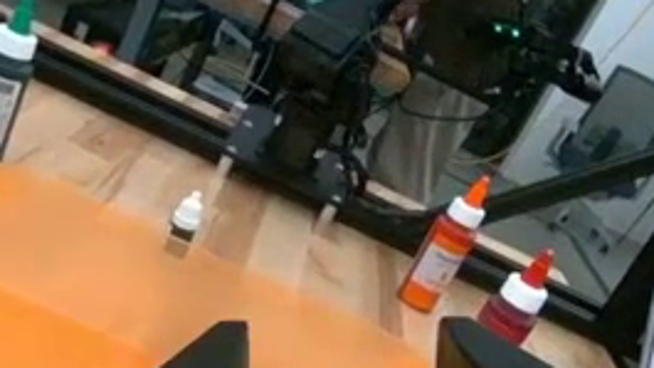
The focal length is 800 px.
**Question:** how much further is the spot at pixel <245, 124> than the spot at pixel <62, 275> from the cam
Roughly is fine.
**Answer:** Around 39 cm deeper.

**Question:** Which is nearer to the camera, would you say: the spot at pixel <136, 329> or the spot at pixel <618, 11>?
**Answer:** The spot at pixel <136, 329> is in front.

**Question:** Is it the case that the spot at pixel <630, 53> lies farther from the camera than the spot at pixel <373, 225>? True or false?
**Answer:** true

